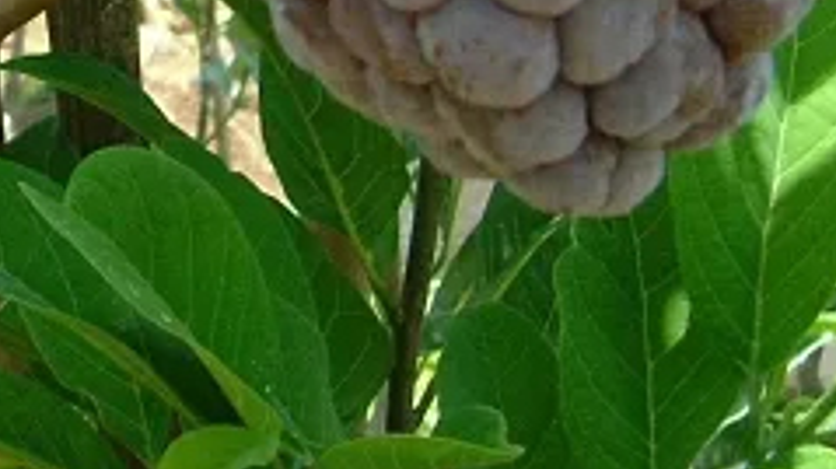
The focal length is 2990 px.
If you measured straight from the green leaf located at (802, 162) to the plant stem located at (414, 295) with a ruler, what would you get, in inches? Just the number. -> 4.0
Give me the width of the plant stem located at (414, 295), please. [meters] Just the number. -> 0.007
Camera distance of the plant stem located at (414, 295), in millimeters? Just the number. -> 673
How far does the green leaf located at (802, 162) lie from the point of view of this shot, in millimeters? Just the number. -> 612
